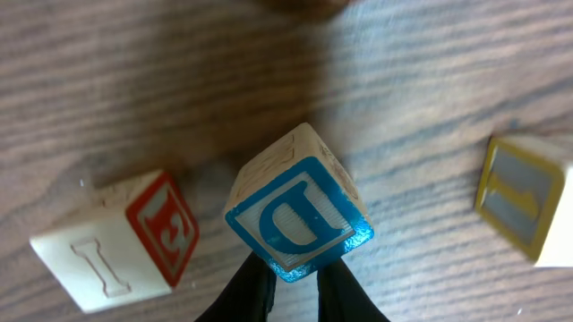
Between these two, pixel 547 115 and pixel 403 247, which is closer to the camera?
pixel 547 115

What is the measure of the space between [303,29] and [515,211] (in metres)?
0.083

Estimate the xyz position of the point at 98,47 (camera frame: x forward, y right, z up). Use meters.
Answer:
(0.089, -0.059, 0.035)

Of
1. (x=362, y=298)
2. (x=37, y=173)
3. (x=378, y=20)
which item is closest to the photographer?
(x=362, y=298)

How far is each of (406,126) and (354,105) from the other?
0.019 metres

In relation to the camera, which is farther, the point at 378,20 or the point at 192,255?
the point at 192,255

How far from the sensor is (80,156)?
0.338 feet

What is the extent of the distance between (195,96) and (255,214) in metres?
0.045

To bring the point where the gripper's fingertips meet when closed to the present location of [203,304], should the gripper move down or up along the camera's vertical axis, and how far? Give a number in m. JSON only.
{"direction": "down", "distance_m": 0.030}

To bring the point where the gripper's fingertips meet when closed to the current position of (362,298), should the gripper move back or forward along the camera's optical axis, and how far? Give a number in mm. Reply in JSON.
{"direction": "back", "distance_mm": 31}

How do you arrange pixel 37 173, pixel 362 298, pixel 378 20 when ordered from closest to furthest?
pixel 362 298 → pixel 378 20 → pixel 37 173

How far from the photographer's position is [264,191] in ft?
0.237

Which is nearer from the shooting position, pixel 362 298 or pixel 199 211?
pixel 362 298

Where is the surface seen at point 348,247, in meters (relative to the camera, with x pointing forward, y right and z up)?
(0.076, 0.016, -0.022)

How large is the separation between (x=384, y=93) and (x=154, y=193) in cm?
7.9

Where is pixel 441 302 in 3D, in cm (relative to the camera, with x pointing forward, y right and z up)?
(12.5, 6.7, -6.1)

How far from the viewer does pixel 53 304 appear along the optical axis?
0.131m

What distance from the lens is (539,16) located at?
0.083m

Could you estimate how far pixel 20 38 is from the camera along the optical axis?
0.290 feet

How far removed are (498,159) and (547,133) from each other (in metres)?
0.021

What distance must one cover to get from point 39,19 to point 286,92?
0.077 meters

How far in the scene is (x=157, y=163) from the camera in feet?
0.338

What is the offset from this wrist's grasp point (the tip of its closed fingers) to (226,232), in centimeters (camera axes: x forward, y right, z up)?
(1.8, -2.3, 0.6)

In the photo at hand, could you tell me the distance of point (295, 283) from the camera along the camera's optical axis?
0.123m

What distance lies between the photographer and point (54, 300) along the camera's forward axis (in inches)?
5.11

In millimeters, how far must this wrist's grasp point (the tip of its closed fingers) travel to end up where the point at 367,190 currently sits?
39

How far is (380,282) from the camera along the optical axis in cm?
12.2
